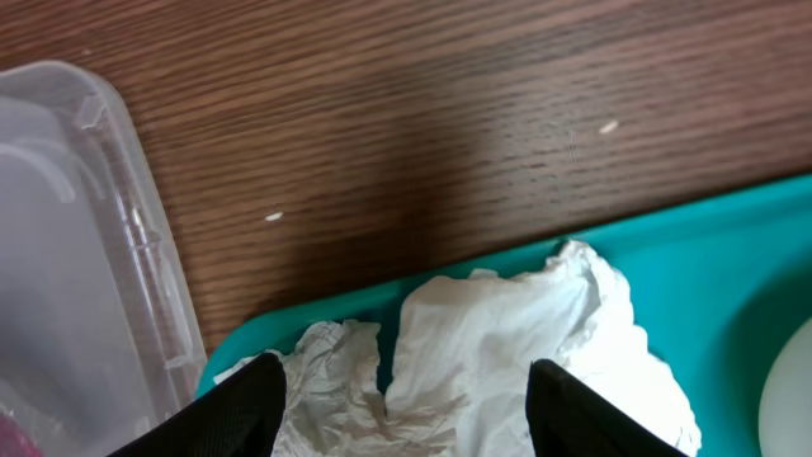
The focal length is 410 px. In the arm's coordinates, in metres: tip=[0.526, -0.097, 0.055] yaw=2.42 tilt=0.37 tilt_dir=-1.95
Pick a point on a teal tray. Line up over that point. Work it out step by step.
Teal tray: pixel (735, 241)
Going straight down, the gripper lands at: (416, 335)
Gap right in the image ≈ 0.099 m
Gap up in the image ≈ 0.026 m
Image right, in the arm's axes = (cos(yaw), sin(yaw)) = (cos(2.42), sin(2.42)) = (-0.751, 0.661)
Image up, in the arm's axes = (-sin(yaw), cos(yaw)) = (-0.661, -0.751)
Move = gap right × image right + gap up × image up = 0.099 × (-0.751, 0.661) + 0.026 × (-0.661, -0.751) = (-0.092, 0.046) m
Target = tip + move = (0.526, -0.097) + (-0.092, 0.046) = (0.434, -0.051) m
Length of the move = √((-0.092)² + 0.046²) = 0.103 m
Lined up to begin with (within 0.02 m)? 0.103 ≥ 0.02, so no
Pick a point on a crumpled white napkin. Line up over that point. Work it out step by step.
Crumpled white napkin: pixel (509, 331)
Going straight down, the gripper lands at: (416, 335)
Gap right in the image ≈ 0.028 m
Gap up in the image ≈ 0.000 m
Image right, in the arm's axes = (cos(yaw), sin(yaw)) = (cos(2.42), sin(2.42)) = (-0.751, 0.661)
Image up, in the arm's axes = (-sin(yaw), cos(yaw)) = (-0.661, -0.751)
Move = gap right × image right + gap up × image up = 0.028 × (-0.751, 0.661) + 0.000 × (-0.661, -0.751) = (-0.021, 0.019) m
Target = tip + move = (0.526, -0.097) + (-0.021, 0.019) = (0.505, -0.078) m
Length of the move = √((-0.021)² + 0.019²) = 0.028 m
Lined up to begin with (within 0.02 m)? 0.028 ≥ 0.02, so no
